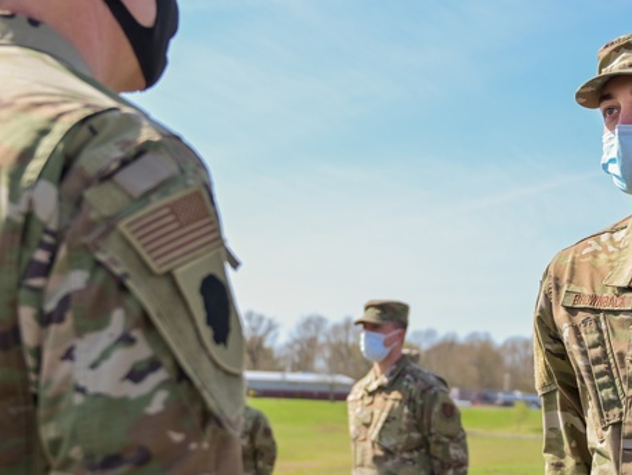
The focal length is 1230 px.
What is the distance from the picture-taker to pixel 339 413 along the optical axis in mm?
56491

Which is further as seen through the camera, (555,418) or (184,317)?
(555,418)

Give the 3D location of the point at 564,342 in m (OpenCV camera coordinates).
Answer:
(0.77, 0.32, 3.74)

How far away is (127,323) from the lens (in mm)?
1454

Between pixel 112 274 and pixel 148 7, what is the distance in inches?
22.7

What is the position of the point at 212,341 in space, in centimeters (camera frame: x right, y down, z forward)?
(-13, 13, 151)

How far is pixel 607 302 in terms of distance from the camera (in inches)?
143

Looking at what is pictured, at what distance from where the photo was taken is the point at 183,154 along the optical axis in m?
1.57

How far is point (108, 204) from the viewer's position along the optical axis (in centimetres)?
149

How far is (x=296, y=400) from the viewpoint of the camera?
67197mm

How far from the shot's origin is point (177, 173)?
153cm

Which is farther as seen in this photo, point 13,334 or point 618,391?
point 618,391

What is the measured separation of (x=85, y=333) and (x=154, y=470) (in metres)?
0.18

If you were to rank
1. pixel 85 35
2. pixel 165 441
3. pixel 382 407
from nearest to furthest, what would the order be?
pixel 165 441 < pixel 85 35 < pixel 382 407

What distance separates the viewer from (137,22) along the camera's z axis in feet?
6.16

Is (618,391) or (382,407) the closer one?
(618,391)

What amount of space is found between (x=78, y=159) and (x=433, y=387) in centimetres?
667

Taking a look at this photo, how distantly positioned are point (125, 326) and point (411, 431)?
6664 mm

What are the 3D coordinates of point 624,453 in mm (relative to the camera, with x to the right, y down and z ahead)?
(878, 615, 3444)

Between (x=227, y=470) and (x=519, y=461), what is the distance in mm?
34880

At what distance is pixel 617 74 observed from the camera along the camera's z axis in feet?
12.5

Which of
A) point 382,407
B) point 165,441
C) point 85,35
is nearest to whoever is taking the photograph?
point 165,441

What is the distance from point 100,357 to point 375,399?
685cm
